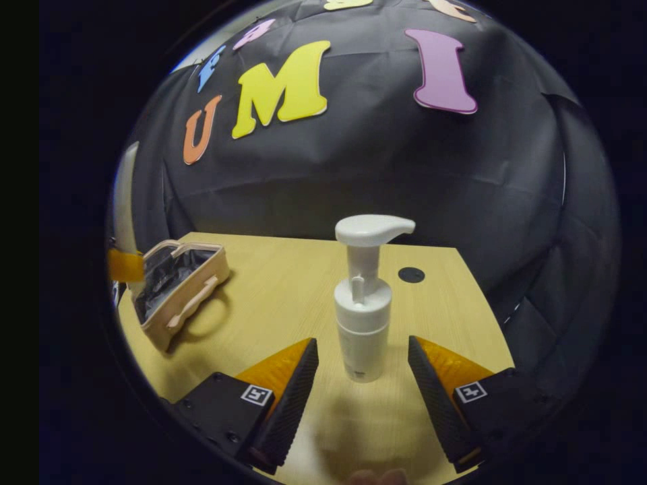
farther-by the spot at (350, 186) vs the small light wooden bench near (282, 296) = 13 cm.
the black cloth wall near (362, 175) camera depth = 47 cm.
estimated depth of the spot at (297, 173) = 52 cm.
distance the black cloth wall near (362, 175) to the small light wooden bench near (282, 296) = 35 cm.
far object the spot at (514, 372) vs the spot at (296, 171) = The spot at (296, 171).
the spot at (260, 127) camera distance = 51 cm.
